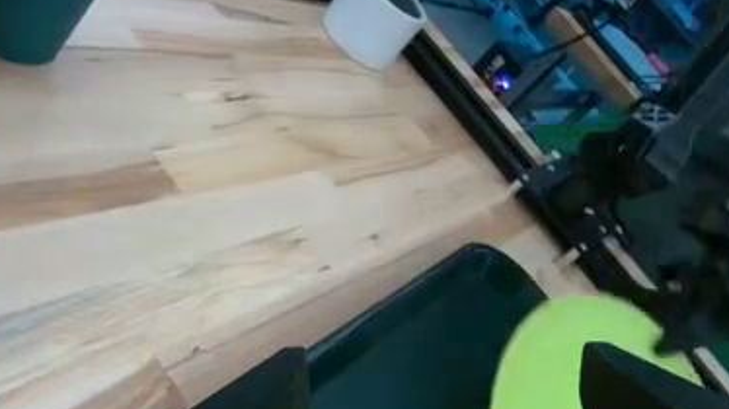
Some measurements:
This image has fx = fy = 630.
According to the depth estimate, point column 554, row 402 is 46.4 centimetres from the camera.
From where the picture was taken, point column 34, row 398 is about 26.8 centimetres away.
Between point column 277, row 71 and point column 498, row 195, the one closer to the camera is point column 277, row 71.
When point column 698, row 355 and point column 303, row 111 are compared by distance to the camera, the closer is point column 303, row 111.
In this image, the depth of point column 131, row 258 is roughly 35.1 centimetres.
